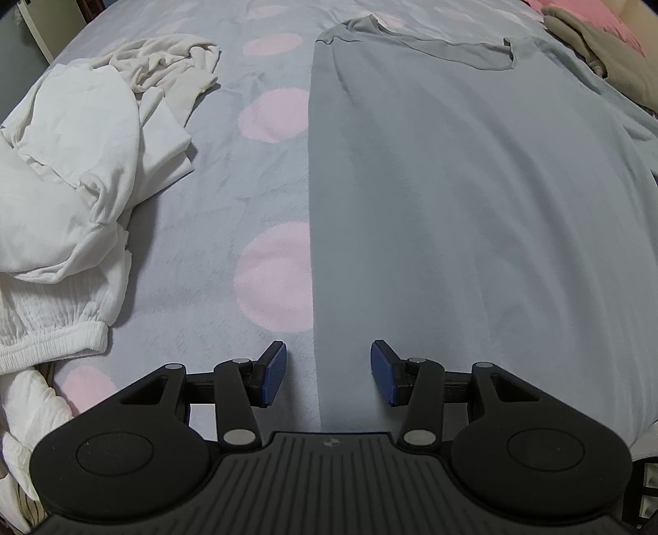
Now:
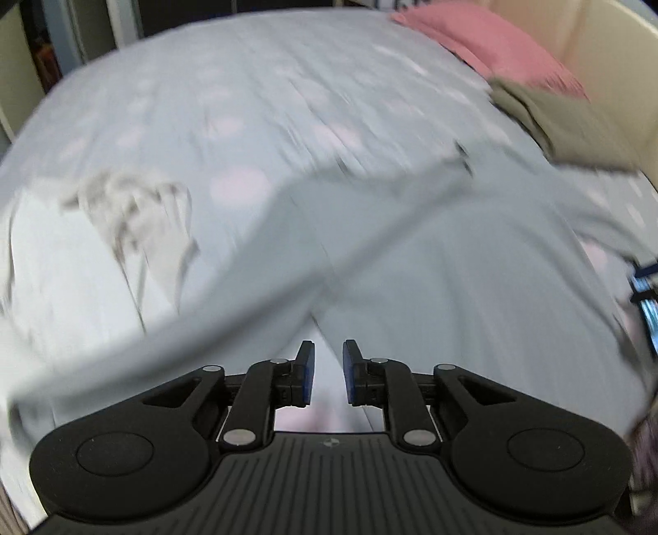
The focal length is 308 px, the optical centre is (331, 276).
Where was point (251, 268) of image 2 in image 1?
[270, 96]
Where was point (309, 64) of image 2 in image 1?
out of view
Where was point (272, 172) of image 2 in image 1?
[308, 36]
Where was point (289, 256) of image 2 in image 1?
[312, 88]
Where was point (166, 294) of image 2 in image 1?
[174, 116]
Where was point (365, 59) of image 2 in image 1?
out of view
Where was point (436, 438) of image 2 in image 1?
on the gripper
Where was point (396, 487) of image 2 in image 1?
on the gripper
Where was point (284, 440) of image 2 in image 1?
on the gripper
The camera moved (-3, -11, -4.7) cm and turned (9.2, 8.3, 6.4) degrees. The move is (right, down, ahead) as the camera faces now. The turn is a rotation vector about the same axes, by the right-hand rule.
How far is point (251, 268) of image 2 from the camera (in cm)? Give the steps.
Same point in image 1: (270, 96)
Lens distortion: too large to triangulate
Depth ≈ 30.6 cm
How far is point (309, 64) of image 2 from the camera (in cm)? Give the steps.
Same point in image 1: out of view, so can't triangulate
Depth ≈ 59.4 cm
